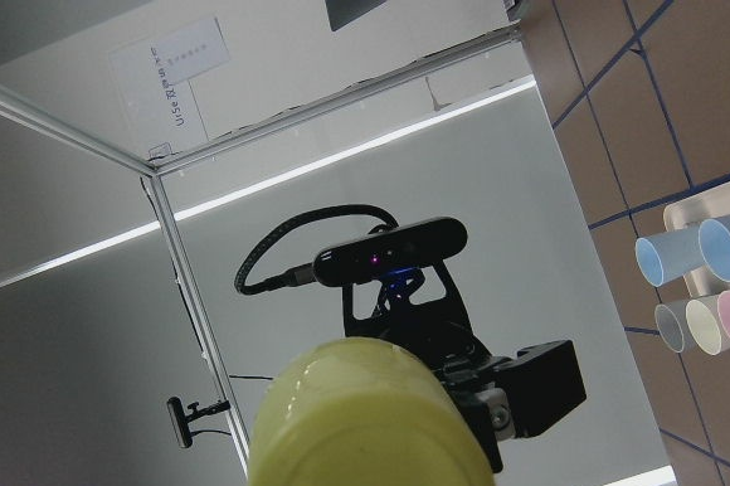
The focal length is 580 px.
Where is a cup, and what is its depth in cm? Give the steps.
Pixel: (668, 254)
Opposite edges: (664, 232), (674, 277)
Size in the image = sqrt((674 - 664)**2 + (277 - 232)**2) = 46 px
True size ~ 6.7 cm
Distance = focal length * true size / size in the image = 580 * 6.7 / 46 = 84.5 cm
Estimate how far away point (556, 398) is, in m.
0.232
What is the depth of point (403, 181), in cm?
233.6
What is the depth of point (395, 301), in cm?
32.2
